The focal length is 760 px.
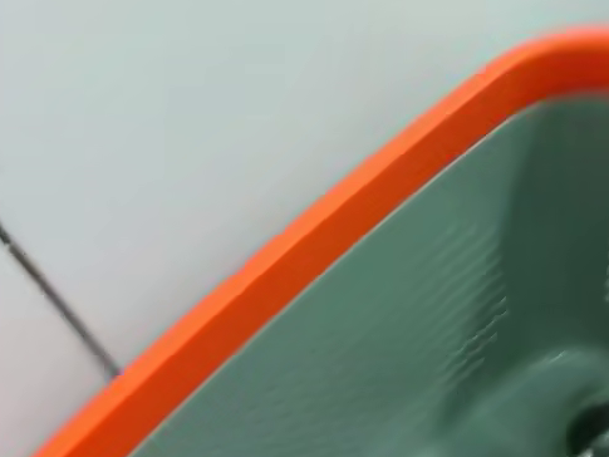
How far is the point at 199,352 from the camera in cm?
24.9

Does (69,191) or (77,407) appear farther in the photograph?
(77,407)

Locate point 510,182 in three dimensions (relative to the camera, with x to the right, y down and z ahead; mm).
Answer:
(86, -19, 321)

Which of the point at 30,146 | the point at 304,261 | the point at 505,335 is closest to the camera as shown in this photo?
the point at 30,146

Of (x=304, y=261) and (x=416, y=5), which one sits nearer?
(x=304, y=261)

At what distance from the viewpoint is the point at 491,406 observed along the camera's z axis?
1.314 ft

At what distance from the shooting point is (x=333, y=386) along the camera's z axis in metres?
0.31

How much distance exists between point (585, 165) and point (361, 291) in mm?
114

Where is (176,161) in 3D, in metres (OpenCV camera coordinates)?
(-0.043, -0.022, 0.257)

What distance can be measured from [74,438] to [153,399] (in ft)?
0.09

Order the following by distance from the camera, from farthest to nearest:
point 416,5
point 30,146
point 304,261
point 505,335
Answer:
point 505,335 > point 416,5 > point 304,261 > point 30,146

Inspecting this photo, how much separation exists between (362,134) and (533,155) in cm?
7.2

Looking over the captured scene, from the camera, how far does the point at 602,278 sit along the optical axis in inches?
14.56

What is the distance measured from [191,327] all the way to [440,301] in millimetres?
128

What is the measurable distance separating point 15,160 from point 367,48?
0.456ft

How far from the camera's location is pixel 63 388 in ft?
0.87

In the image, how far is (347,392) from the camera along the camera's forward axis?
31.8cm

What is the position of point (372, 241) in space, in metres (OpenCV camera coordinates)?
(0.025, 0.005, 0.283)

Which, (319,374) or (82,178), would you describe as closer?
(82,178)

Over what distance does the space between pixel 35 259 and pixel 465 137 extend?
0.16 meters

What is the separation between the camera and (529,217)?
13.43 inches

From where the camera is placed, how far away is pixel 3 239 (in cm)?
22.8

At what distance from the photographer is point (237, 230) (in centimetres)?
28.9
